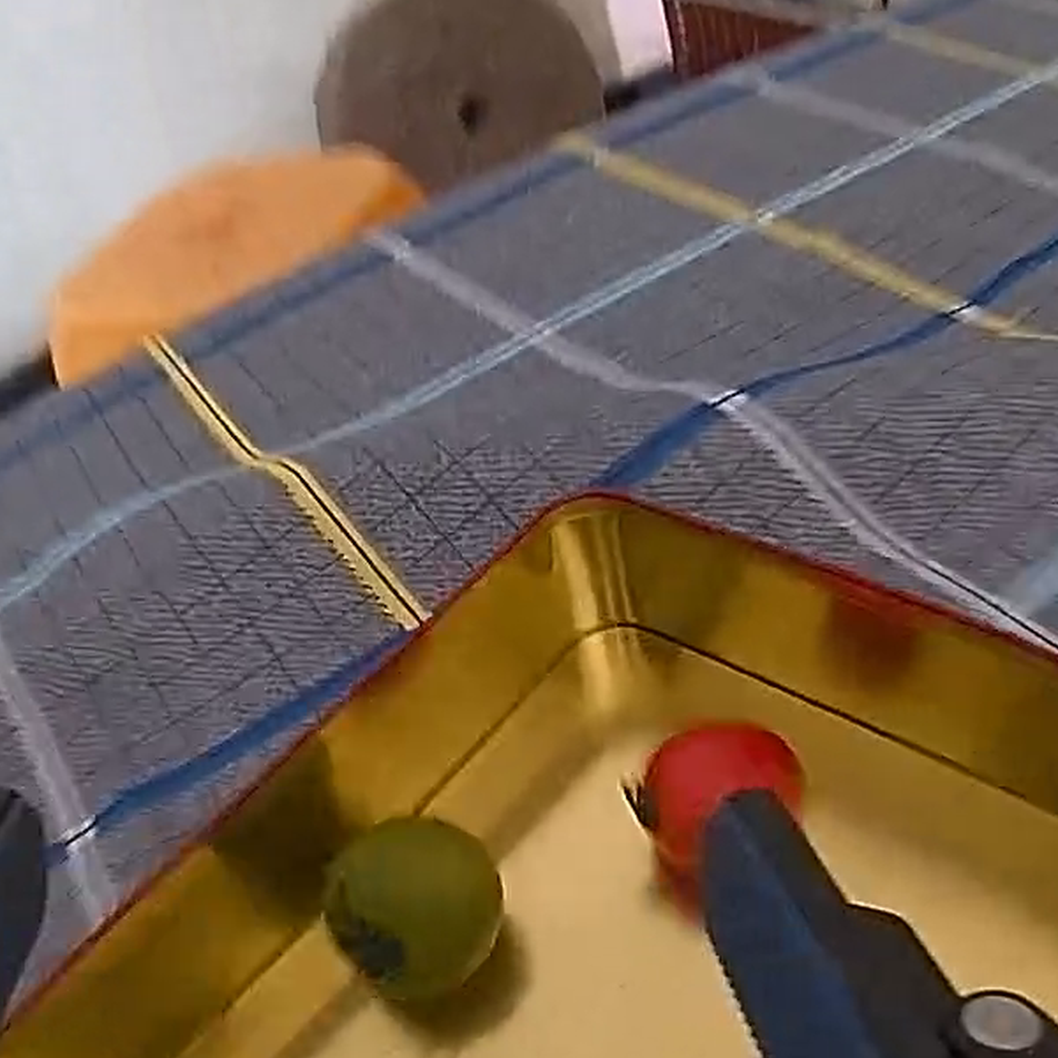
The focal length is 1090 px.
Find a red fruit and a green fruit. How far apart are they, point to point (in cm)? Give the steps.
Red fruit: pixel (706, 764), depth ~ 20.4 cm
Green fruit: pixel (411, 891), depth ~ 19.7 cm
Gap in the image plane ~ 6.2 cm
Depth gap = 20.4 - 19.7 = 0.7 cm
Total distance = sqrt(gap in the image plane**2 + depth gap**2) = sqrt(6.2**2 + 0.7**2) = 6.2 cm
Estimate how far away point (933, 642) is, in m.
0.19
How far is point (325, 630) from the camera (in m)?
0.30
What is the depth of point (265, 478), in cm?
33.9
